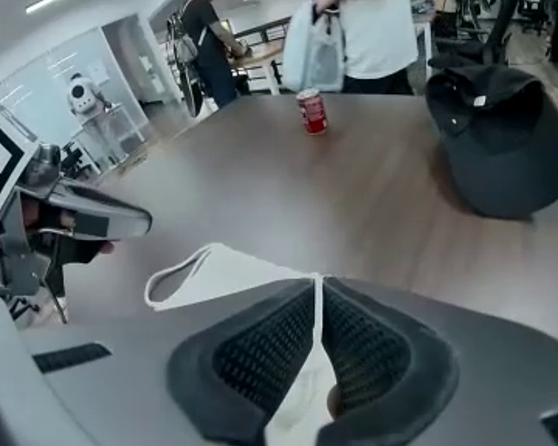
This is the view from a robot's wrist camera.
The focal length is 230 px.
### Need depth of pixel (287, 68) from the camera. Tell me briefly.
The camera is 79.9 centimetres from pixel (287, 68).

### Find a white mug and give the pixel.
I'd need a view that shows the white mug, and this one doesn't.

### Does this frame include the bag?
yes

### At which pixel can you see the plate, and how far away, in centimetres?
The camera can't see the plate from here.

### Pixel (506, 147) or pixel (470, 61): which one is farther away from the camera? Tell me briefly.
Pixel (470, 61), I'd say.

